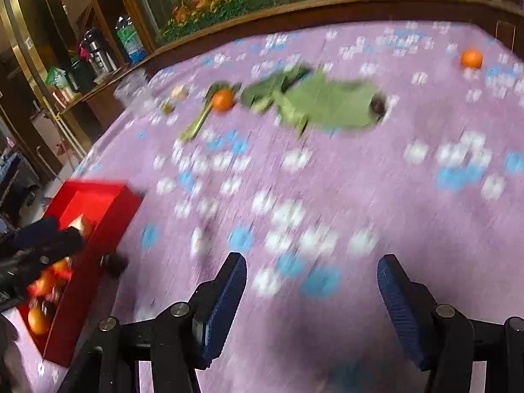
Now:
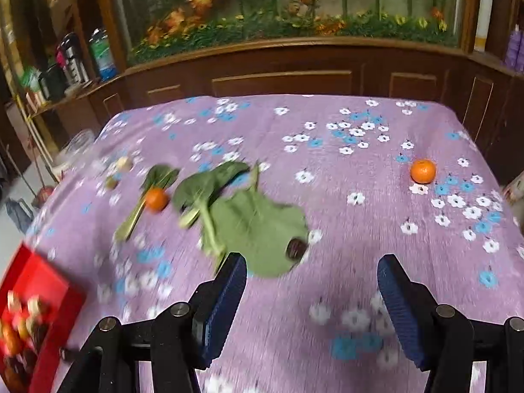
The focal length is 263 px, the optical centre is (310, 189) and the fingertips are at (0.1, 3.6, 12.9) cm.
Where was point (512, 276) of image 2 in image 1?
out of view
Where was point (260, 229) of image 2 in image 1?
[338, 99]
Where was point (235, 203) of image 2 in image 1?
[309, 87]
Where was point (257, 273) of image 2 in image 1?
[343, 127]
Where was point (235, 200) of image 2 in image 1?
[307, 85]
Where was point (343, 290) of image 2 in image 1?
[433, 135]
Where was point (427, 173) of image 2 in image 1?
[476, 56]
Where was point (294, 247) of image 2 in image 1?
[376, 103]
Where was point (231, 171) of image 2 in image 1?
[298, 71]
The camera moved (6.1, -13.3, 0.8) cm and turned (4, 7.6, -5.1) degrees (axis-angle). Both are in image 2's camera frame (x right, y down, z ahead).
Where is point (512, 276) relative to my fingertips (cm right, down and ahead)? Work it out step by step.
In image 1: out of view, so can't triangulate
Estimated depth ≈ 23.0 cm
Right of the camera ≈ 23.8 cm
Down from the camera ≈ 10.3 cm
Offset = (right, down, depth) - fingertips = (23.8, 10.3, 23.0) - (0.1, 3.6, 12.9) = (23.7, 6.7, 10.1) cm
Between the fingers? no
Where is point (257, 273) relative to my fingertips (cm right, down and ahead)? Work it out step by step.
In image 1: (343, 127)
Lens distortion: small
Without the rotation = (343, 127) rotated by (-4, -7.6, 5.1) degrees = (312, 148)
Disparity in y = 148 - 273 = -125 px
Pixels from centre = 148 - 189 = -41 px
Depth = (focal length · move down - pixels from centre · move ahead) / disparity = (263 · (-13.3) - (-41) · 0.8) / (-125) = (-3497.9 - (-32.8)) / (-125) = -3465.1 / (-125) = 27.7 cm
Right of the camera ≈ -5.9 cm
Down from the camera ≈ 9.4 cm
Offset = (right, down, depth) - fingertips = (-5.9, 9.4, 27.7) - (0.1, 3.6, 12.9) = (-6.0, 5.8, 14.8) cm
Between the fingers? no
